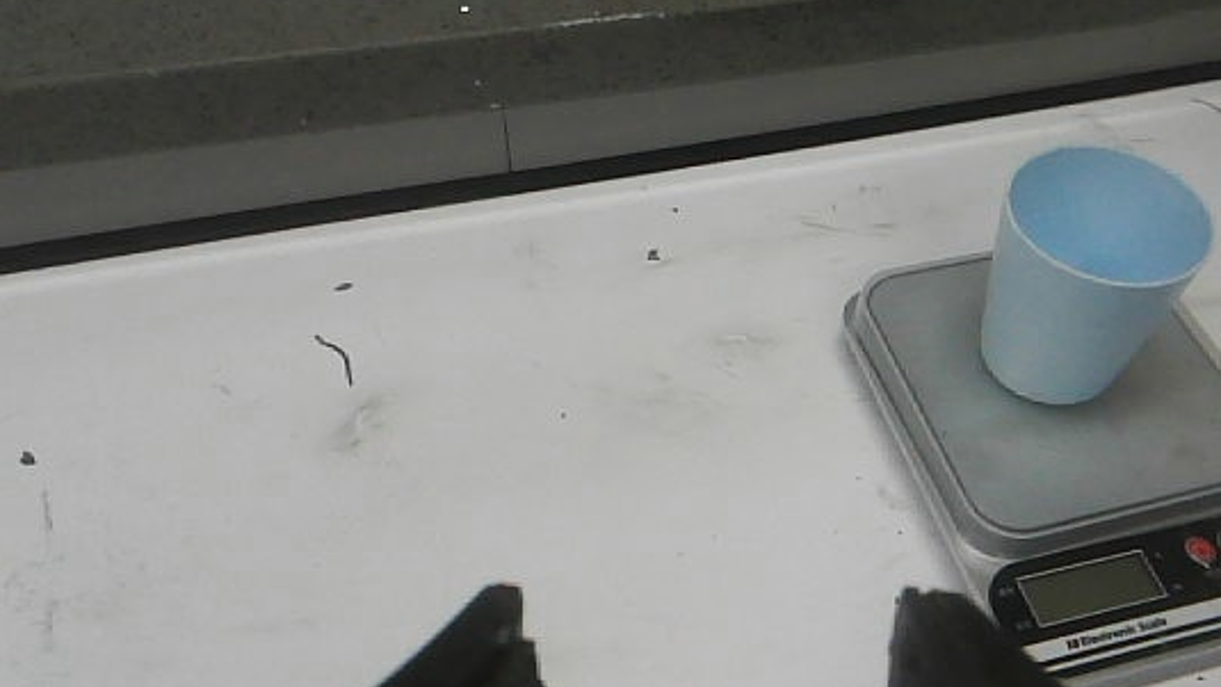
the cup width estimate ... 2.7 inches
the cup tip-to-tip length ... 3.9 inches
